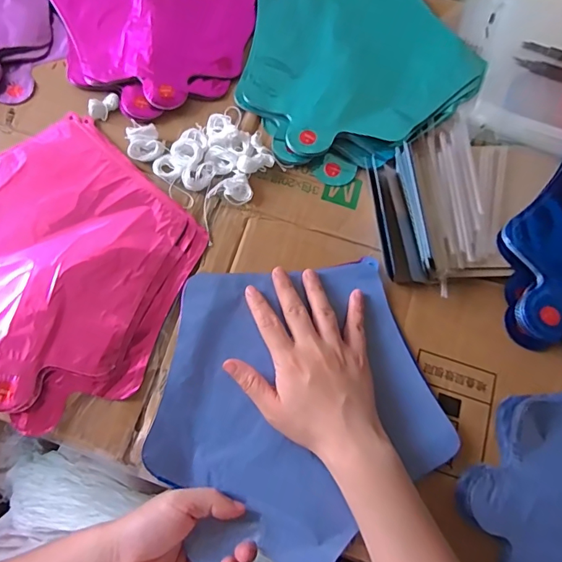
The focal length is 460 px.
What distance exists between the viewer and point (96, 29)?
0.464 meters

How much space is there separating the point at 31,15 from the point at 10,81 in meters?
0.088

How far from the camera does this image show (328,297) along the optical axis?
0.417 meters

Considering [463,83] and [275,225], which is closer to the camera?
[275,225]

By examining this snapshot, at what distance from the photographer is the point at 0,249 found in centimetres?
37.5

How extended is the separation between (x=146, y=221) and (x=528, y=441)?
35.9 centimetres

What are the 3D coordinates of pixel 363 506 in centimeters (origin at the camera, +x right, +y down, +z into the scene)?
(5.4, 15.5, 34.0)

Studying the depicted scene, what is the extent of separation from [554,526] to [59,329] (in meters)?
0.411

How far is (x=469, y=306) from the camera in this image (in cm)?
44.4

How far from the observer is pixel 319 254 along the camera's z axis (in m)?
0.435

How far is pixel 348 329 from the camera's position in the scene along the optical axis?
1.327 ft

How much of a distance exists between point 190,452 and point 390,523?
5.98 inches

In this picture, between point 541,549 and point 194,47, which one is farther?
point 194,47

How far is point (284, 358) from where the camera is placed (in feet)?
1.224

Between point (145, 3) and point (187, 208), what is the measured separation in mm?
249

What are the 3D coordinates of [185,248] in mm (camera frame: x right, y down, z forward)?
(-88, -30, 409)

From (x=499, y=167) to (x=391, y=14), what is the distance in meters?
0.208

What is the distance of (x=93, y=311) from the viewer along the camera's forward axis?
1.217 feet

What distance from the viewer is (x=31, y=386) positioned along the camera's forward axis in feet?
1.134

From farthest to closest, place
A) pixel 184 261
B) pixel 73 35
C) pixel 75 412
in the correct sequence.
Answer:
pixel 73 35 → pixel 184 261 → pixel 75 412

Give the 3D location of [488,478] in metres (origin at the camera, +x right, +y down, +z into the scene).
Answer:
(0.151, 0.148, 0.385)

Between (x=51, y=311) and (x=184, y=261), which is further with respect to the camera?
(x=184, y=261)

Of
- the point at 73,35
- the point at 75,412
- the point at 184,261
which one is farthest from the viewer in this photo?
the point at 73,35
